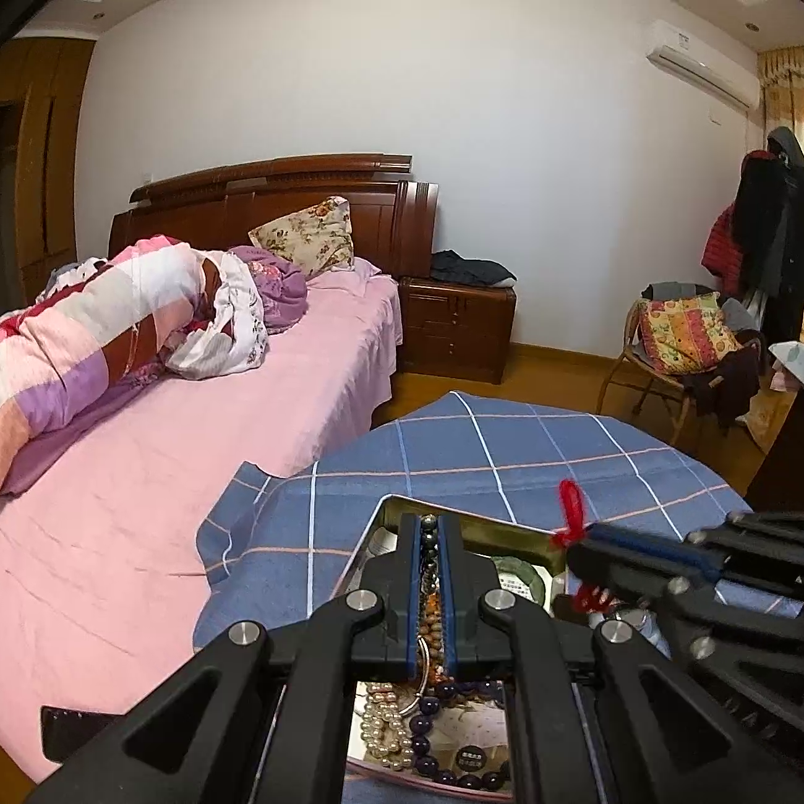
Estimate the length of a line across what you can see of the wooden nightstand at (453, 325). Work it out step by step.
Real span: about 44.2 cm
Edges: (448, 376), (458, 284)
Apparent span = sqrt((458 - 448)^2 + (376 - 284)^2) = 93 px
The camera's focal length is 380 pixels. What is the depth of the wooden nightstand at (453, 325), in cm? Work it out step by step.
Depth = focal length * real span / apparent span = 380 * 44.2 / 93 = 180.6 cm
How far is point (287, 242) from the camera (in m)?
1.459
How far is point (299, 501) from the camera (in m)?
0.325
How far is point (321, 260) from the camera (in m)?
1.460
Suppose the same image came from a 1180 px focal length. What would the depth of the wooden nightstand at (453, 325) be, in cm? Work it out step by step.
Depth = focal length * real span / apparent span = 1180 * 44.2 / 93 = 560.8 cm
